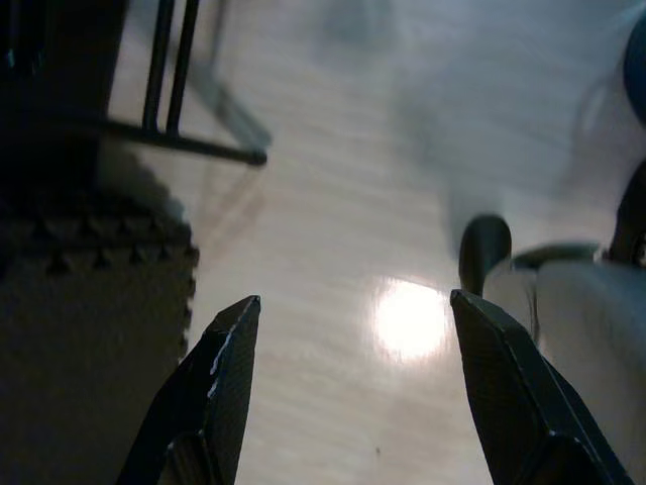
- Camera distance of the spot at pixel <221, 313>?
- 10.1 cm
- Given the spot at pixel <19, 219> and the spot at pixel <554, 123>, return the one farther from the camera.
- the spot at pixel <554, 123>
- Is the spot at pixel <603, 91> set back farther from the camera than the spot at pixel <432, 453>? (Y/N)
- N
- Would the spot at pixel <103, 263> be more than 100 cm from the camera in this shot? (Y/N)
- N
